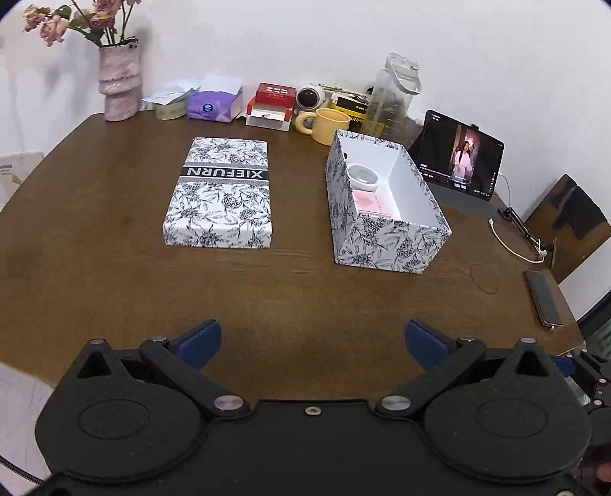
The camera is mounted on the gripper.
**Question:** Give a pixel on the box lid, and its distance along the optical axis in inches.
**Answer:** (222,191), 16.8in

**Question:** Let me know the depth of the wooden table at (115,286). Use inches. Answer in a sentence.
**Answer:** I'd estimate 12.3in.

